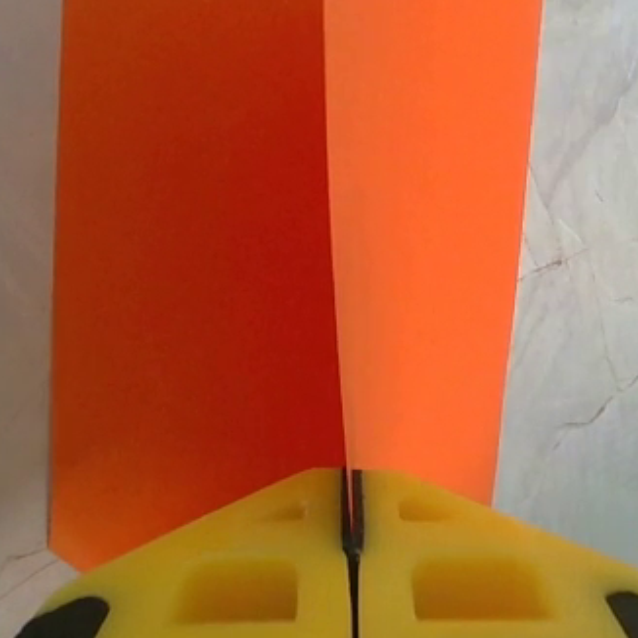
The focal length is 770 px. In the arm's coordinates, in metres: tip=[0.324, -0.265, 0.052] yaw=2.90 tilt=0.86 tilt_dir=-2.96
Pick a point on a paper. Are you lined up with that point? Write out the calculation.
Paper: pixel (192, 181)
Spot straight below the gripper: (193, 437)
Offset right in the image ≈ 0.001 m
Offset up in the image ≈ 0.038 m
Image right, in the arm's axes = (cos(yaw), sin(yaw)) = (cos(2.90), sin(2.90)) = (-0.971, 0.239)
Image up, in the arm's axes = (-sin(yaw), cos(yaw)) = (-0.239, -0.971)
Move = offset right × image right + offset up × image up = 0.001 × (-0.971, 0.239) + 0.038 × (-0.239, -0.971) = (-0.010, -0.037) m
Goal = tip + move = (0.324, -0.265) + (-0.010, -0.037) = (0.314, -0.302) m
Length of the move = √((-0.010)² + (-0.037)²) = 0.038 m
Lined up (within 0.02 m)? 0.038 ≥ 0.02, so no
